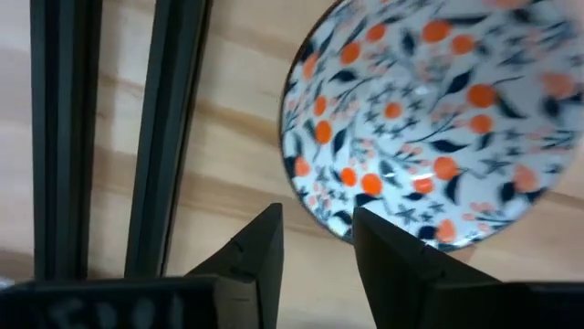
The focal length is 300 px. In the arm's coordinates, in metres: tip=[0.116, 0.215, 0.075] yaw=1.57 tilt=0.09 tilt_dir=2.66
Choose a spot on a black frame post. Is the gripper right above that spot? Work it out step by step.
Black frame post: pixel (181, 16)
Where the gripper would land: (306, 165)
Error right in the image ≈ -0.065 m
Error up in the image ≈ 0.082 m
Image right, in the arm's axes = (cos(yaw), sin(yaw)) = (cos(1.57), sin(1.57)) = (0.001, 1.000)
Image up, in the arm's axes = (-sin(yaw), cos(yaw)) = (-1.000, 0.001)
Move = error right × image right + error up × image up = -0.065 × (0.001, 1.000) + 0.082 × (-1.000, 0.001) = (-0.082, -0.065) m
Goal = tip + move = (0.116, 0.215) + (-0.082, -0.065) = (0.034, 0.150) m
Distance to move = √((-0.082)² + (-0.065)²) = 0.105 m
Lined up (within 0.02 m)? 0.105 ≥ 0.02, so no
